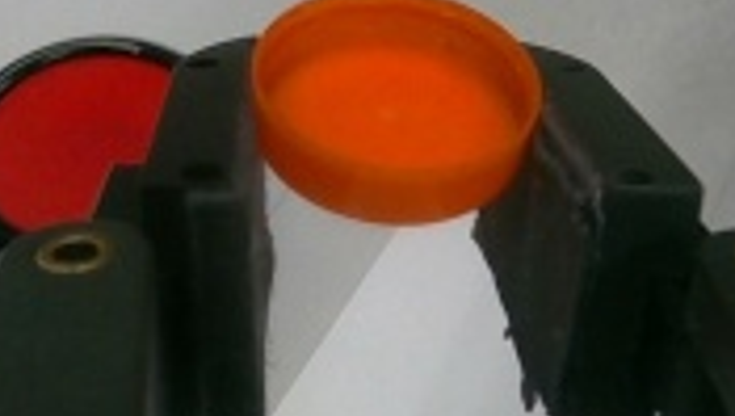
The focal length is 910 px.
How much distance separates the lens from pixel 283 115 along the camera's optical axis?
0.08 meters

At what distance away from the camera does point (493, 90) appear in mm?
86

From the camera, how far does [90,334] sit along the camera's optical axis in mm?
63

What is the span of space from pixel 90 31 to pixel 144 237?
0.618ft

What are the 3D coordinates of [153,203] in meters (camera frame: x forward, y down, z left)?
(0.076, 0.000, 0.018)

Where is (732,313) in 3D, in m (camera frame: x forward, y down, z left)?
(0.067, 0.008, -0.026)

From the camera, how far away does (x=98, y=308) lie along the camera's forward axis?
65 mm

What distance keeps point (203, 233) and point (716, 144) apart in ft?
0.65

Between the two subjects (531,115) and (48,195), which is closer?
(531,115)

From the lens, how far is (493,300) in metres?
0.21

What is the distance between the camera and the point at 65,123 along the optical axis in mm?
213

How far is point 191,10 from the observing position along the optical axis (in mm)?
255

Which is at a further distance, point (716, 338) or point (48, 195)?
point (48, 195)

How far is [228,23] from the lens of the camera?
0.832 feet

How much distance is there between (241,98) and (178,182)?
13 millimetres

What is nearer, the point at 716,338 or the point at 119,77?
the point at 716,338

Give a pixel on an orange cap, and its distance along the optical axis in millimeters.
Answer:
[392, 102], 81 millimeters

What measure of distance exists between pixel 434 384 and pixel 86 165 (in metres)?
0.09
